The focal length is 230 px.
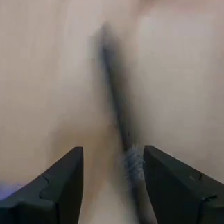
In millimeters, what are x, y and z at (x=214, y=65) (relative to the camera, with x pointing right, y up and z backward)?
(56, 26, -129)

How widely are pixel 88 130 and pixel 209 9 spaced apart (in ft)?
0.314

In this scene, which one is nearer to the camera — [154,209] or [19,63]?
[154,209]

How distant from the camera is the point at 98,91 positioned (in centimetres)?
12.0

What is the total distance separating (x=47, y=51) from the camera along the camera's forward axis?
11.9cm

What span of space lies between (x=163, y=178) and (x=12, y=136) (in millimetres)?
78

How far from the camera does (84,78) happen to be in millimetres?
120

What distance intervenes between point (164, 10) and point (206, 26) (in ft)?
0.082

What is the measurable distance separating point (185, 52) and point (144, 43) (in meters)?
0.023

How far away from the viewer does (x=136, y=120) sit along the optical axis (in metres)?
0.122

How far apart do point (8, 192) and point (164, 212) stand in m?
0.078

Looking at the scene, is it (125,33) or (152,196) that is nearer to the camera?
(152,196)

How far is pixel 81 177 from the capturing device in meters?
0.091

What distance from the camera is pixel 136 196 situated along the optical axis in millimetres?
119

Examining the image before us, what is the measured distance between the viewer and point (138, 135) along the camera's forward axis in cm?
12.1

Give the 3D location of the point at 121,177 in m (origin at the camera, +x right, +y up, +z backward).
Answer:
(0.005, -0.035, -0.119)

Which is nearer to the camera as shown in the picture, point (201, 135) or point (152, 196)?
point (152, 196)

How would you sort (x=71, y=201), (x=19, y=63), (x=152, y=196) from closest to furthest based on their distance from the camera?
(x=71, y=201) → (x=152, y=196) → (x=19, y=63)

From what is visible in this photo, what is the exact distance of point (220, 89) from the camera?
0.128 m

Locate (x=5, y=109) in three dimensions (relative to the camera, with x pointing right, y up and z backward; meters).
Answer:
(-0.056, 0.001, -0.114)

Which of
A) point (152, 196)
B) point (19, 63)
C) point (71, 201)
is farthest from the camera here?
point (19, 63)

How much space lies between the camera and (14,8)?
0.118 m
